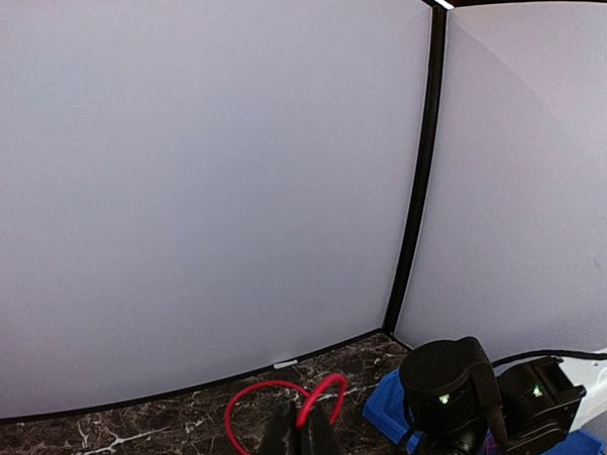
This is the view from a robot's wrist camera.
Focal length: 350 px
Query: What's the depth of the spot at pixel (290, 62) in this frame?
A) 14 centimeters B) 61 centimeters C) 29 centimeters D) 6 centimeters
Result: B
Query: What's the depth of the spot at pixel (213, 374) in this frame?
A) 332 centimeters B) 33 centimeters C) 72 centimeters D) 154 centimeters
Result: C
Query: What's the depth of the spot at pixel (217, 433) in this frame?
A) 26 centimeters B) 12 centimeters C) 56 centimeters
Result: C
